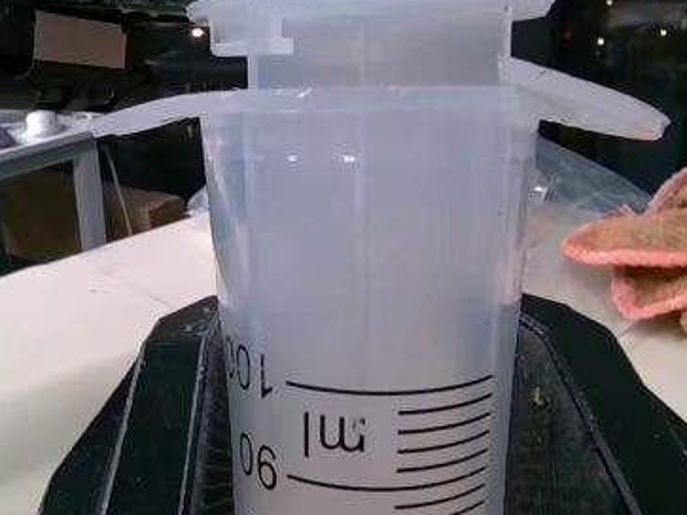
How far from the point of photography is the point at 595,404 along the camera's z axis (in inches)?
2.75

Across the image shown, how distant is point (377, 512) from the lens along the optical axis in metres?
0.08

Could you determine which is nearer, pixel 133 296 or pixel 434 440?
pixel 434 440

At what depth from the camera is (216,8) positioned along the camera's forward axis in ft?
0.24

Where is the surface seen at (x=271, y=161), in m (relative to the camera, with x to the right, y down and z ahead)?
(-0.007, -0.009, 0.072)

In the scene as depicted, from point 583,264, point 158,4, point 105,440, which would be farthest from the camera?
point 583,264

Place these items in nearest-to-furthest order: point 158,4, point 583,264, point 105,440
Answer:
point 105,440, point 158,4, point 583,264

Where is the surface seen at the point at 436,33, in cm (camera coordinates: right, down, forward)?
(0.9, -2.1, 7.2)

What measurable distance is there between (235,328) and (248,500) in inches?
0.77

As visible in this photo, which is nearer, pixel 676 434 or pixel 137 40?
pixel 676 434

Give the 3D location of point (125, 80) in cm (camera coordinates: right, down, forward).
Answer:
(-3.5, -2.8, 11.8)

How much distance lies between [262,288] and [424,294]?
0.02 meters

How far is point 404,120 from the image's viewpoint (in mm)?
69

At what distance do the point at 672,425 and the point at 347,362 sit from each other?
0.03m

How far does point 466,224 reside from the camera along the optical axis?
2.86 inches

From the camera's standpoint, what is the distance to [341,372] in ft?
0.24

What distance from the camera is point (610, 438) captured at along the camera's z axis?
0.216 feet

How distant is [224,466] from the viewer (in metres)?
0.08

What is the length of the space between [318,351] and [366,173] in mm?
18

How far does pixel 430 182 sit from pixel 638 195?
0.61m

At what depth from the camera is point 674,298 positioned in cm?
48.2

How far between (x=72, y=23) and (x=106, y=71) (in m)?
0.01

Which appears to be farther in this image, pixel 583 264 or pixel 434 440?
pixel 583 264
